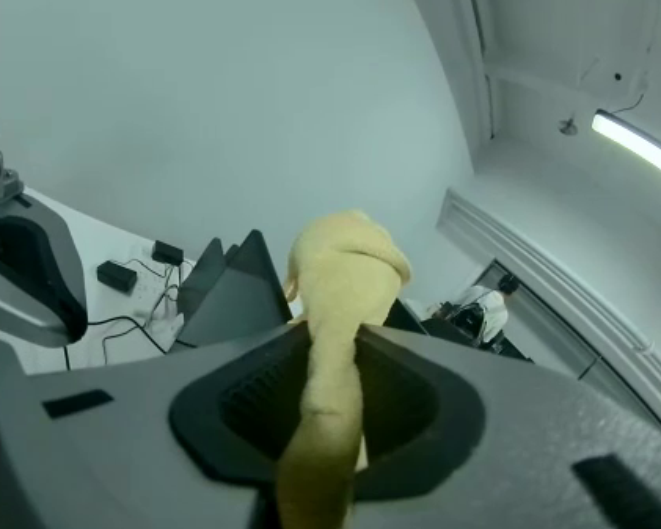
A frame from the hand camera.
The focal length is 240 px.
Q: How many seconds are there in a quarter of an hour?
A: 900 seconds
Q: Let me know the depth of the table at (116, 245). [cm] Format: JSON
A: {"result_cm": 56}
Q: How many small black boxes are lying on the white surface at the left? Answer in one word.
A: Two
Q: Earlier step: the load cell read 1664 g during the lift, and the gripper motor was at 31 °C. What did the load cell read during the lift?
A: 1664 g
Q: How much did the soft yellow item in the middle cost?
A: The photo doesn't show what the yellow item cost.
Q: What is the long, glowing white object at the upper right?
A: A ceiling light
Q: How far away does the spot at (197, 40) sit from the point where this was shot, in cm? Format: JSON
A: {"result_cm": 66}
